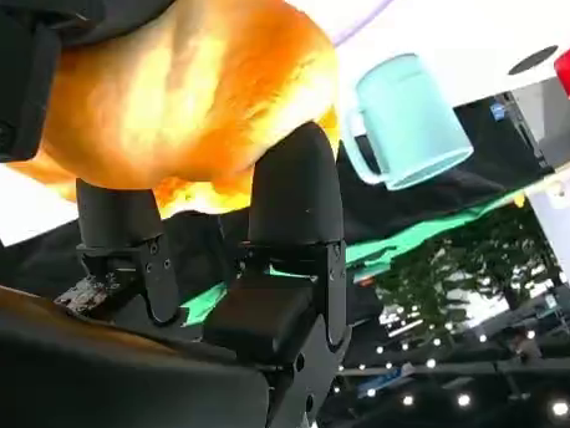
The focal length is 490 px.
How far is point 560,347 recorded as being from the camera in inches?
191.24

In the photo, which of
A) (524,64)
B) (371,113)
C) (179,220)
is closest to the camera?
(371,113)

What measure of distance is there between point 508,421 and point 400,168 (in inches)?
217.99

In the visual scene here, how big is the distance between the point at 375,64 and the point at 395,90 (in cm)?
2.7

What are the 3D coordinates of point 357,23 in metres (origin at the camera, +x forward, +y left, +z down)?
(0.290, -0.042, -0.110)

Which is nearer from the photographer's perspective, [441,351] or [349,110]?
[349,110]

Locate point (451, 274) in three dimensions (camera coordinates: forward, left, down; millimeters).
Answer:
(4207, -1431, 524)

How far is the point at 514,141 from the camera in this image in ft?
3.341

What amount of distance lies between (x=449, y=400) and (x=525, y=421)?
0.768m

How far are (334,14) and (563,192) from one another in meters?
2.059

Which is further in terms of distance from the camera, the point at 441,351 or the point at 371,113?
the point at 441,351

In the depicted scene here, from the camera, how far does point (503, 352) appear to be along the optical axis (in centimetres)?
513.2

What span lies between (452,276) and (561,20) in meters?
3.998

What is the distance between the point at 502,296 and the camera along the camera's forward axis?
4234 millimetres

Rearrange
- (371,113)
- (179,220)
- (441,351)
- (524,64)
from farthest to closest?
1. (441,351)
2. (179,220)
3. (524,64)
4. (371,113)

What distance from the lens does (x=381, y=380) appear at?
18.384 feet

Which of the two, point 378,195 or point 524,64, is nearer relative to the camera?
point 524,64

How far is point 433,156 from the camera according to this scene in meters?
0.409

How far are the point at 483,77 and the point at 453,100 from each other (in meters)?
0.053

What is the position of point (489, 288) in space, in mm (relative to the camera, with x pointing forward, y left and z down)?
(4221, -1775, 646)

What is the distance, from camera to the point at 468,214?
1.021m

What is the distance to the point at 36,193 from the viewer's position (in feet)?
1.276

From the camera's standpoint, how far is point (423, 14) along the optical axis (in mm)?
363
